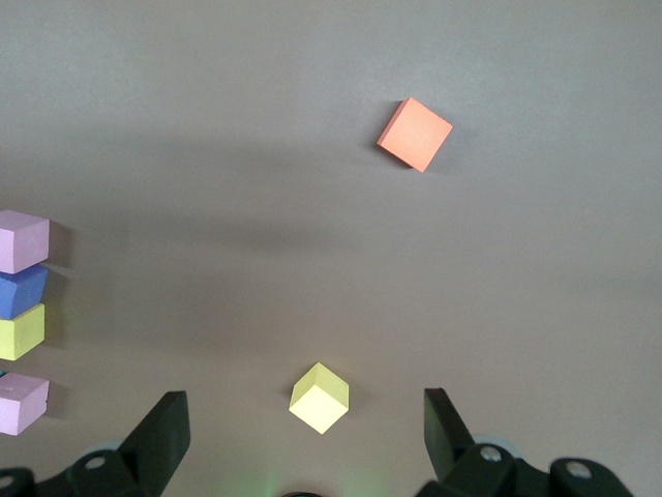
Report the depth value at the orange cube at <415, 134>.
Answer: 45.4 cm
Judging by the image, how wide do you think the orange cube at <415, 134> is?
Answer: 6.6 cm
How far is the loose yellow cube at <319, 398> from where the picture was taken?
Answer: 56.4 cm
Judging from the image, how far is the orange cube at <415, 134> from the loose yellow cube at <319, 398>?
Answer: 37.5 cm
